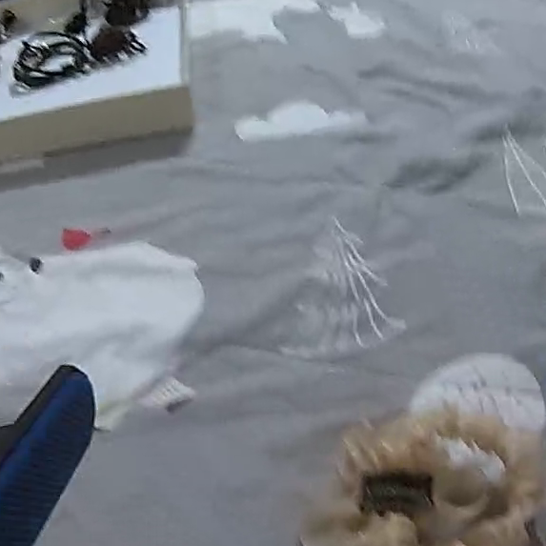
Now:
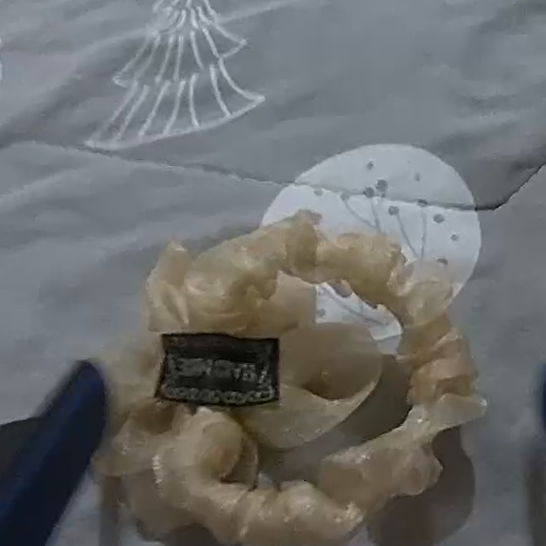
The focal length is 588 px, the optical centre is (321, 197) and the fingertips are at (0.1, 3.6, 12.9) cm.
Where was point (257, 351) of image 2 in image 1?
[419, 481]
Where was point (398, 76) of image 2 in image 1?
[490, 306]
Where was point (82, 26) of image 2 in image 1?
[263, 261]
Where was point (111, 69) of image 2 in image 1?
[293, 297]
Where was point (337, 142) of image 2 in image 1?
[453, 353]
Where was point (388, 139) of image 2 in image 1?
[485, 351]
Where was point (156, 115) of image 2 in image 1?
[331, 333]
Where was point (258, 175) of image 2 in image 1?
[404, 375]
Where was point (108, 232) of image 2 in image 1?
[309, 413]
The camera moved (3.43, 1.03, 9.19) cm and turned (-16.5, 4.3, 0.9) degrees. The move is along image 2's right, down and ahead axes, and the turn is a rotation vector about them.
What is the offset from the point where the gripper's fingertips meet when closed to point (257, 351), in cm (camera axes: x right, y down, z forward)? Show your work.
Same point in image 1: (419, 481)
Lens distortion: too large to triangulate
Depth ≈ 11.8 cm
Right of the camera = (x - centre x) · depth / focal length = (257 - 321) · 11.8 / 588 = -1.3 cm
Down from the camera = (y - centre y) · depth / focal length = (351 - 197) · 11.8 / 588 = 3.1 cm
From the fingertips = (right, down, depth) - fingertips = (-1.3, 3.1, 11.8) - (0.1, 3.6, 12.9) = (-1.4, -0.5, -1.1) cm
If I closed now, would that point be between the fingertips? yes
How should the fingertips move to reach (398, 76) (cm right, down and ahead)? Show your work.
Same point in image 1: (490, 306)
Lens distortion: too large to triangulate
Depth ≈ 17.8 cm
Right of the camera = (x - centre x) · depth / focal length = (398 - 321) · 17.8 / 588 = 2.3 cm
Down from the camera = (y - centre y) · depth / focal length = (76 - 197) · 17.8 / 588 = -3.7 cm
From the fingertips = (right, down, depth) - fingertips = (2.3, -3.7, 17.8) - (0.1, 3.6, 12.9) = (2.2, -7.3, 4.9) cm
If I closed now, would that point be between the fingertips? no
